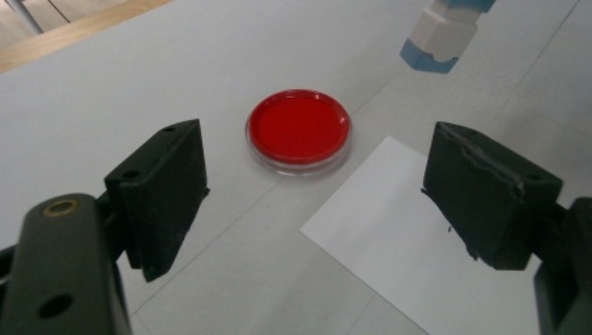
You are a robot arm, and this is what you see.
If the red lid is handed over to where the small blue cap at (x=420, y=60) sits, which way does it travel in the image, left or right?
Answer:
right
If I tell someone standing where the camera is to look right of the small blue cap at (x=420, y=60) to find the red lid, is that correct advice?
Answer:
no
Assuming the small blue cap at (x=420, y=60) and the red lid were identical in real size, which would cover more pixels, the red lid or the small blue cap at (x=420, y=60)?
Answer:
the small blue cap
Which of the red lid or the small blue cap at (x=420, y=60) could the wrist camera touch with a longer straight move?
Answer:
the red lid
